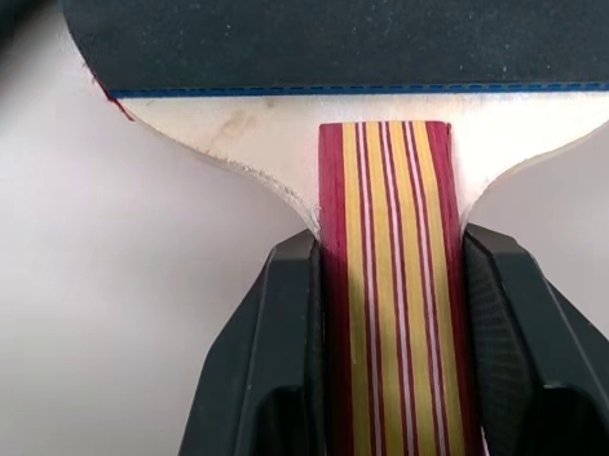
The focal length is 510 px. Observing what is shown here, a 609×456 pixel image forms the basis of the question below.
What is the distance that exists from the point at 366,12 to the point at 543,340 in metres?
0.071

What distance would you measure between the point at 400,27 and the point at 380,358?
0.065m

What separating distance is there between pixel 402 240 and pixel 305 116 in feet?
0.108

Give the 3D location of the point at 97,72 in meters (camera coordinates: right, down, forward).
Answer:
(-0.041, -0.031, 0.102)

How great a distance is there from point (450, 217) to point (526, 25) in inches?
1.83

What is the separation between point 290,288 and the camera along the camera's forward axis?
73 millimetres

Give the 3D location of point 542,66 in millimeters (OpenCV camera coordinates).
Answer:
(48, -33, 98)

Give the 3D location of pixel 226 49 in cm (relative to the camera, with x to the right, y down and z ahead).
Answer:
(-1.5, -3.6, 10.1)

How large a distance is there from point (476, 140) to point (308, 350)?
0.056 m

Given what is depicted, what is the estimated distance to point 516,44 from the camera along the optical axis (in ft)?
0.323

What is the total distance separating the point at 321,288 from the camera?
8.4 cm

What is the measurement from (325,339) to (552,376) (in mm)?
34

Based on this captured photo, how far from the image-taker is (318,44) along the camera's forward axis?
100 millimetres

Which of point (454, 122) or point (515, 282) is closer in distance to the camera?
point (515, 282)

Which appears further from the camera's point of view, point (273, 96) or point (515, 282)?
point (273, 96)

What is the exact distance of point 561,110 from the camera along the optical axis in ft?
0.322

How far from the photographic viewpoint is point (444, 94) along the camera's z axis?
98 mm

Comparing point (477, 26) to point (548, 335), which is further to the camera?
point (477, 26)

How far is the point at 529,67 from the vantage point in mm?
98

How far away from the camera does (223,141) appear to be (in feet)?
0.326

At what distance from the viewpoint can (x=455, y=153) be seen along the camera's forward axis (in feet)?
0.314
